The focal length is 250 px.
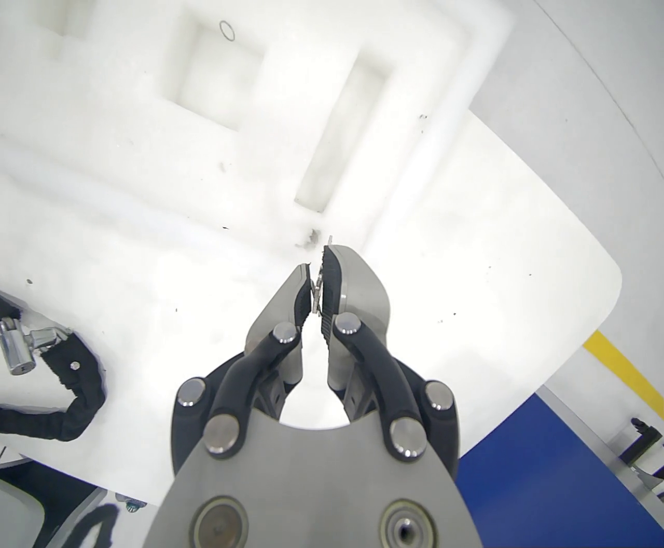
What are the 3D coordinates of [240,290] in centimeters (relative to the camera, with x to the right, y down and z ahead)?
(-7.2, 2.5, 21.8)

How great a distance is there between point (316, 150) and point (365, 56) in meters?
0.064

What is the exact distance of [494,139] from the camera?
186 millimetres

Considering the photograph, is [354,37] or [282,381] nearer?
[282,381]

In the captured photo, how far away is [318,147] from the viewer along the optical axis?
159mm

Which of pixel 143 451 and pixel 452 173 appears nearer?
pixel 452 173

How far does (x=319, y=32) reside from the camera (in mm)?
142

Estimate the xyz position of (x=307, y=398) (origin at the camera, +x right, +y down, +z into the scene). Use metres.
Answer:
(-0.016, 0.150, 0.268)

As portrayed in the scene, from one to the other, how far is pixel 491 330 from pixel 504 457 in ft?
0.794

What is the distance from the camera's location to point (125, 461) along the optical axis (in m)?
0.287

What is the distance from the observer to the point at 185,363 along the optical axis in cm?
24.1

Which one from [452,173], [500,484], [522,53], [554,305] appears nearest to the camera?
[452,173]

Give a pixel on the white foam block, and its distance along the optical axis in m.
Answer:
(129, 170), 0.156 m

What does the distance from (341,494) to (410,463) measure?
0.056 ft

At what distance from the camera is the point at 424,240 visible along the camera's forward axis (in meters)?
0.213

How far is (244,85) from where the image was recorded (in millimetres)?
148

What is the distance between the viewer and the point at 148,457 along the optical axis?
0.287 meters

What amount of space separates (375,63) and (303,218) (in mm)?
107
